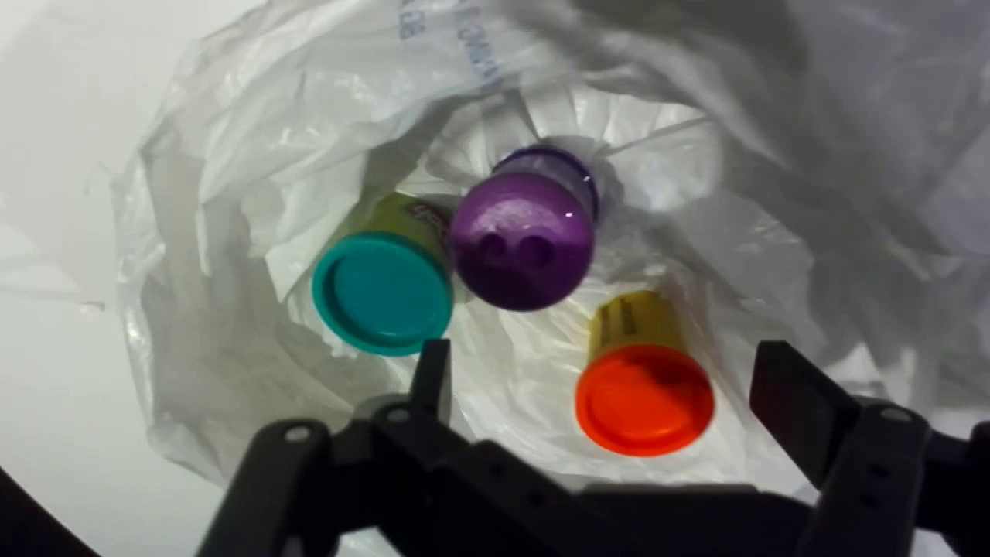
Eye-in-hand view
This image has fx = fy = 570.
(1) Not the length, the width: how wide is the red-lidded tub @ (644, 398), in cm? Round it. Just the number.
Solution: 5
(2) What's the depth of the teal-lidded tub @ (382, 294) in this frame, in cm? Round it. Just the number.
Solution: 20
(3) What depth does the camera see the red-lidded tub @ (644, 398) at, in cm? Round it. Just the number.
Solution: 21
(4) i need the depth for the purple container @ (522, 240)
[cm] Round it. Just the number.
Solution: 17
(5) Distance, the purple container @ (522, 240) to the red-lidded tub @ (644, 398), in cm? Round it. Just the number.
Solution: 9
